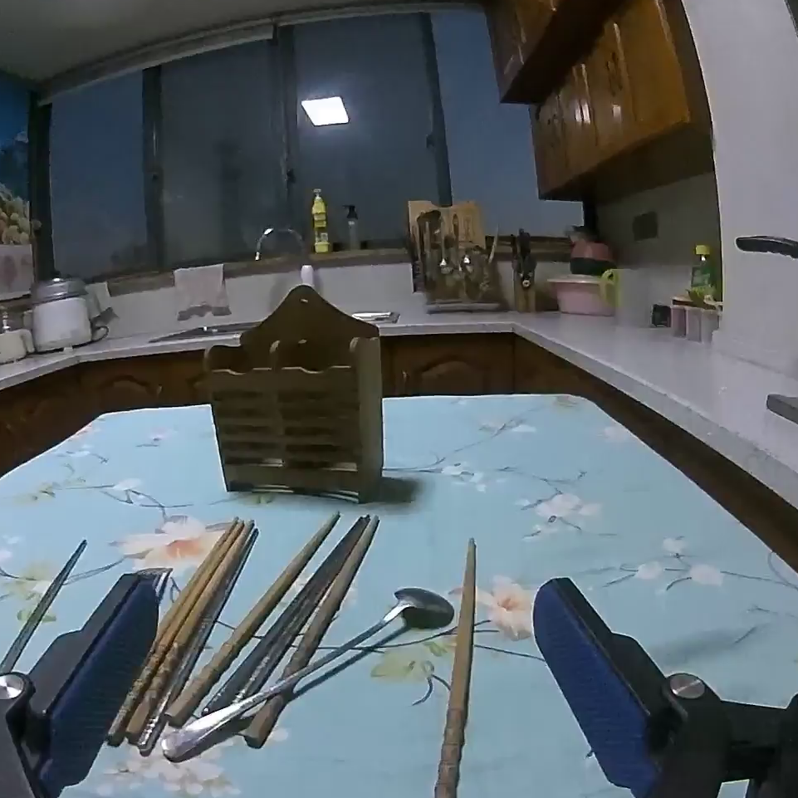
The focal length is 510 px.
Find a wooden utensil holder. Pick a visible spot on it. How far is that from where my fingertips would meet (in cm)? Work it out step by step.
Where the fingertips would meet: at (346, 579), depth ≈ 12.9 cm
Wooden utensil holder: at (296, 399), depth ≈ 43.1 cm
Forward = object depth - fingertip depth = 43.1 - 12.9 = 30.2 cm
Right of the fingertips ≈ -3.9 cm
Down from the fingertips ≈ -7.0 cm
Straight-line distance = sqrt(forward^2 + right^2 + down^2) = sqrt(30.2^2 + (-3.9)^2 + (-7.0)^2) = 31.2 cm
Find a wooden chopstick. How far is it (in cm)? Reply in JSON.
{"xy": [222, 658], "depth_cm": 24.9}
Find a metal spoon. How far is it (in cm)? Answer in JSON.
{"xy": [421, 609], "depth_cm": 27.9}
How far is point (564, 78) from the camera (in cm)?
124.7
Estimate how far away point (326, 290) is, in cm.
194.9
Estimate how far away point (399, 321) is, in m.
1.542
